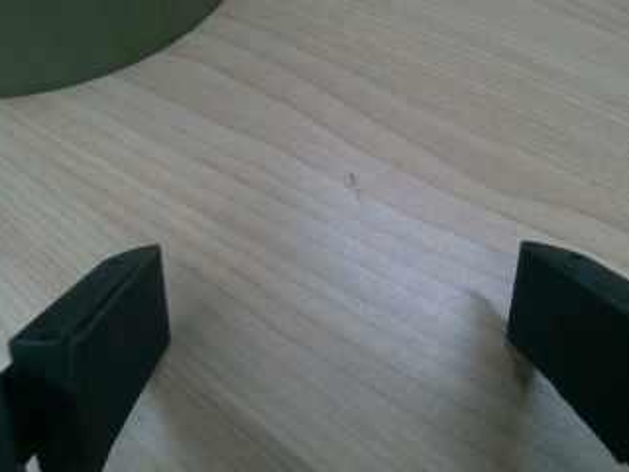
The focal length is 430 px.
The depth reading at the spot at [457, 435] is 9.2 cm.
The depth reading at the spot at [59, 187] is 12.0 cm.
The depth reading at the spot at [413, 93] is 14.0 cm.
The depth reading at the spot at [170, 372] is 9.7 cm.
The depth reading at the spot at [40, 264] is 10.8 cm.
